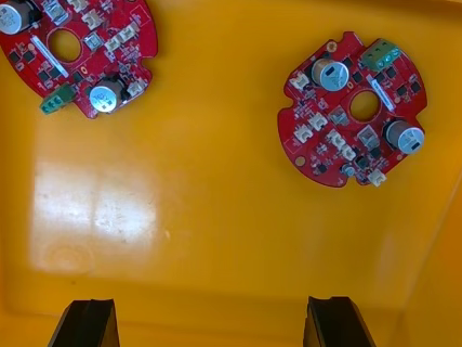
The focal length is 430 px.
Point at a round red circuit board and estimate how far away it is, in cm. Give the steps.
Pixel: (322, 137)
Edges: (294, 165), (410, 61)
Size in the image = sqrt((410 - 294)**2 + (165 - 61)**2) = 156 px
True size ~ 9.1 cm
Distance = focal length * true size / size in the image = 430 * 9.1 / 156 = 25.1 cm
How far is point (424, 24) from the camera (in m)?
0.241
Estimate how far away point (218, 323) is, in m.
0.326
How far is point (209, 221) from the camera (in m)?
0.289
